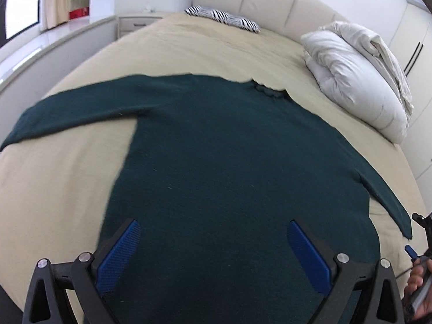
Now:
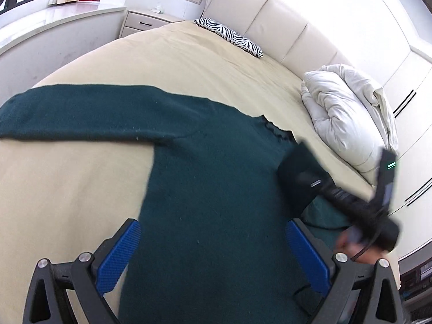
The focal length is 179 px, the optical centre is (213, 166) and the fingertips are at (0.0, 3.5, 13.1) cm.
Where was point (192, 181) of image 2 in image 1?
[167, 138]
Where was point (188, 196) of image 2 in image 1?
[163, 151]
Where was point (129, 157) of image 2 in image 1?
[115, 129]
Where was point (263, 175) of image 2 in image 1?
[253, 133]
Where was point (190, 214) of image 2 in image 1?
[166, 165]
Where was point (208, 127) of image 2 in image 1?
[190, 96]
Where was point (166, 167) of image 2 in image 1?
[145, 131]
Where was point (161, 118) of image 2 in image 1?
[143, 96]
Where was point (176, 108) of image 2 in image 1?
[158, 86]
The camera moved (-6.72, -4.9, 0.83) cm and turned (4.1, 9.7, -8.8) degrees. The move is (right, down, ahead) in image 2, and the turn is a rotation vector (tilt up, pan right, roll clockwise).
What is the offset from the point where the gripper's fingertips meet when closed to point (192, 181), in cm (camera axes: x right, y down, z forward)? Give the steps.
Match in image 1: (167, 138)
Lens distortion: small
Without the rotation = (167, 138) rotated by (-4.1, -9.7, 8.8) degrees = (138, 140)
Disparity in x = 138 - 192 = -54 px
Pixels from centre = 138 - 213 = -75 px
Depth = (focal length × move right - pixels from centre × move ahead) / disparity = (179 × (-6.72) - (-75) × 0.83) / (-54) = (-1202.88 - (-62.25)) / (-54) = -1140.63 / (-54) = 21.1 cm
Right of the camera = (x - centre x) × depth / focal length = (192 - 213) × 21.1 / 179 = -2.5 cm
Down from the camera = (y - centre y) × depth / focal length = (181 - 166) × 21.1 / 179 = 1.8 cm
From the fingertips = (right, down, depth) - fingertips = (-2.5, 1.8, 21.1) - (0.0, 3.5, 13.1) = (-2.5, -1.7, 8.0) cm
Between the fingers? no
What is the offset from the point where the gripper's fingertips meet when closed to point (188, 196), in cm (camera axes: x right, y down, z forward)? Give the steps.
Match in image 1: (163, 151)
Lens distortion: small
Without the rotation = (163, 151) rotated by (-4.1, -9.7, 8.8) degrees = (131, 153)
Disparity in x = 131 - 188 = -57 px
Pixels from centre = 131 - 213 = -82 px
Depth = (focal length × move right - pixels from centre × move ahead) / disparity = (179 × (-6.72) - (-82) × 0.83) / (-57) = (-1202.88 - (-68.06)) / (-57) = -1134.82 / (-57) = 19.9 cm
Right of the camera = (x - centre x) × depth / focal length = (188 - 213) × 19.9 / 179 = -2.8 cm
Down from the camera = (y - centre y) × depth / focal length = (196 - 166) × 19.9 / 179 = 3.3 cm
From the fingertips = (right, down, depth) - fingertips = (-2.8, 3.3, 19.9) - (0.0, 3.5, 13.1) = (-2.8, -0.2, 6.8) cm
Between the fingers? no
